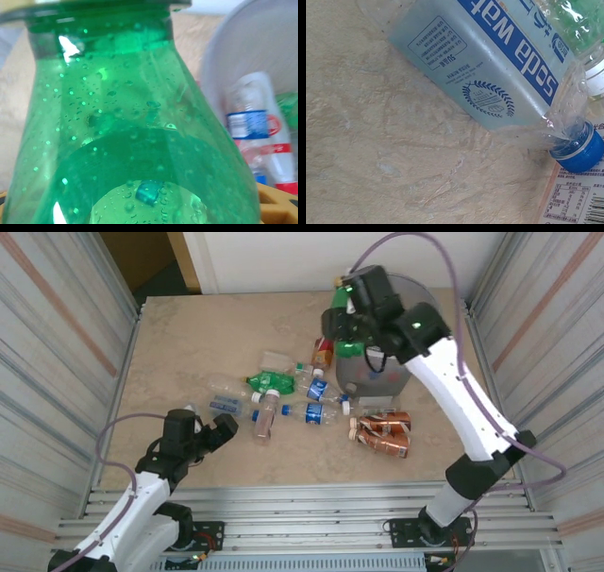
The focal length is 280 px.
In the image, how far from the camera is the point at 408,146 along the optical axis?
0.156 m

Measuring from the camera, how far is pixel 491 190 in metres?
0.177

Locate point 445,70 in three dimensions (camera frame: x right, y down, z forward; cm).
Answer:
(-0.4, -2.0, 14.0)

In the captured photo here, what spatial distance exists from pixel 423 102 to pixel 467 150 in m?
0.039

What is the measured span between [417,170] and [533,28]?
9.5 cm

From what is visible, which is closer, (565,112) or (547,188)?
(565,112)

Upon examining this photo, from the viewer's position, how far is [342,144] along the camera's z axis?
0.461 ft

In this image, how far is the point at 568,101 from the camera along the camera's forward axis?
0.489ft

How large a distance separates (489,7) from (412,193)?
0.329 feet

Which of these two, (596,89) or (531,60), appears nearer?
(531,60)

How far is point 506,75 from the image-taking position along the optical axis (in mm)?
126

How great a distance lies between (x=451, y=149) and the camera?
0.168 m

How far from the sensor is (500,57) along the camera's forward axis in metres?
0.124

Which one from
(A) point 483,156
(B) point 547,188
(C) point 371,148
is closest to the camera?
(C) point 371,148

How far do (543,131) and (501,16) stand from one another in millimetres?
60

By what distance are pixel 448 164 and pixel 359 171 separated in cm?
4.9

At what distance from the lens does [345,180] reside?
138 mm

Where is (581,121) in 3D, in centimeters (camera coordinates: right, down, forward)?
(7.5, 0.6, 16.2)

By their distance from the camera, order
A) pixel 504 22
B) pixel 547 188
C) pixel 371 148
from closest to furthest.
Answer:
pixel 504 22 < pixel 371 148 < pixel 547 188

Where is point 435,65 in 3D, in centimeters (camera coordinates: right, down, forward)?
(-0.9, -2.2, 14.1)

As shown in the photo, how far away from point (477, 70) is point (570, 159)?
3.53 inches

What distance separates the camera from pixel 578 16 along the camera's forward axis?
0.516ft
